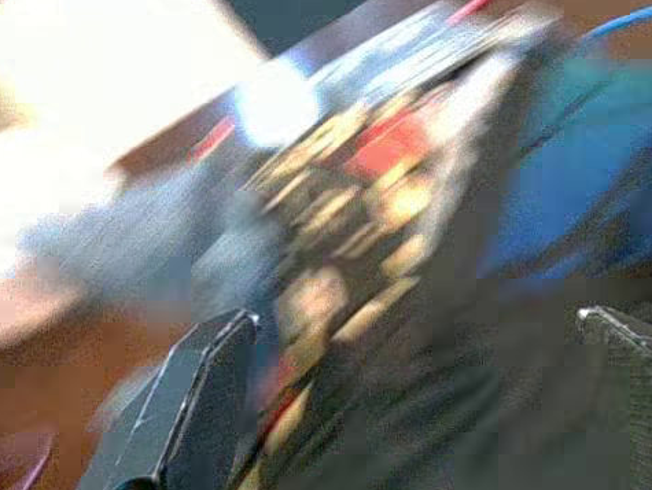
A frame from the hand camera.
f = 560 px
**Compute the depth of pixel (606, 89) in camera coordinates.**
Looks like 23.3 cm.

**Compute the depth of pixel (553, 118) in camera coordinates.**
Looks like 23.0 cm.

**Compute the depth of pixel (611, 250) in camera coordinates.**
Looks like 19.7 cm.

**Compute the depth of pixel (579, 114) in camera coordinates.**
Looks like 22.8 cm.

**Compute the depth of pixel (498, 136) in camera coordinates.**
Looks like 23.2 cm.

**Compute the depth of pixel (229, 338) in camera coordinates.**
Looks like 9.7 cm.

